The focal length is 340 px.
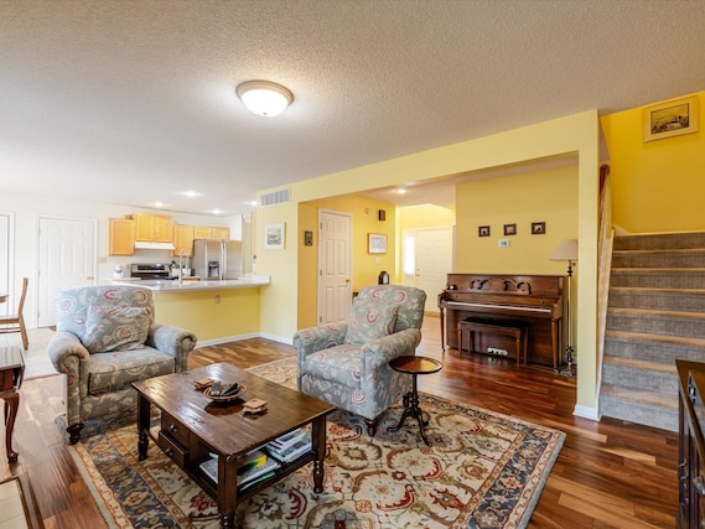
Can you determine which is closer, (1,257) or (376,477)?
(376,477)

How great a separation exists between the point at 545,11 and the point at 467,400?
2695 millimetres

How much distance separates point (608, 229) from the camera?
4.02 metres

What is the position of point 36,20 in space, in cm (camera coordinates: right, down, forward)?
(-152, -117, 157)

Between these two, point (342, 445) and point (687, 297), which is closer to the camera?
point (342, 445)

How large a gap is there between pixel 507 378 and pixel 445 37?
3112 millimetres

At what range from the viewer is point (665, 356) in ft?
9.00

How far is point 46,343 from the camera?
15.2 ft

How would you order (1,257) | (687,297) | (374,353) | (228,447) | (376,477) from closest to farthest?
(228,447) < (376,477) < (374,353) < (687,297) < (1,257)

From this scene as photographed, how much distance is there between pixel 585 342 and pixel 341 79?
268cm

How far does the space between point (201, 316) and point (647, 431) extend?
186 inches

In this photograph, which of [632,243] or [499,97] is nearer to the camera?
[499,97]

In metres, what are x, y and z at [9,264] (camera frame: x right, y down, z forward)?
(-5.68, 0.00, 5.40)

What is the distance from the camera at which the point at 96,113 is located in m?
2.56

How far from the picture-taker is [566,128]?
2.70 metres

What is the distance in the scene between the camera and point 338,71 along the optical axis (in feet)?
6.76

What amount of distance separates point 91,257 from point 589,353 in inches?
307

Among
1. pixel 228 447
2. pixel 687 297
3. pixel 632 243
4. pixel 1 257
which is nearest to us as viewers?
pixel 228 447

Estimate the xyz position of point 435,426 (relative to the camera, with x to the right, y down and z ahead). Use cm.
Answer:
(59, 117, 242)

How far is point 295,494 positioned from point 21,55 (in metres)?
2.81

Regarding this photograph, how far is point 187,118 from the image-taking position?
105 inches

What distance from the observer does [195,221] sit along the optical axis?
7.85m

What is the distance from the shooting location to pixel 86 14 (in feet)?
5.03
